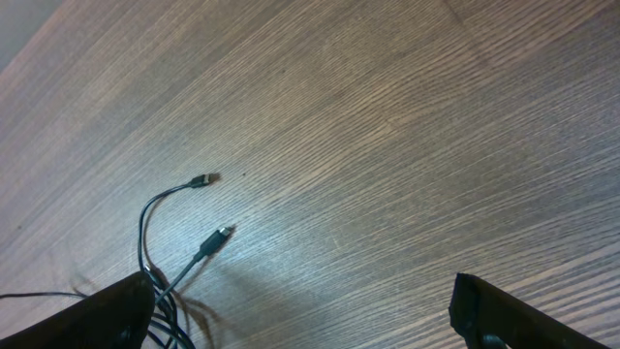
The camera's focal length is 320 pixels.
nearer to lens (the surface at (95, 320) / the surface at (449, 129)) - the surface at (95, 320)
the surface at (62, 274) behind the surface at (562, 298) (depth) - 17.2cm
range to the surface at (411, 245) - 21.7cm
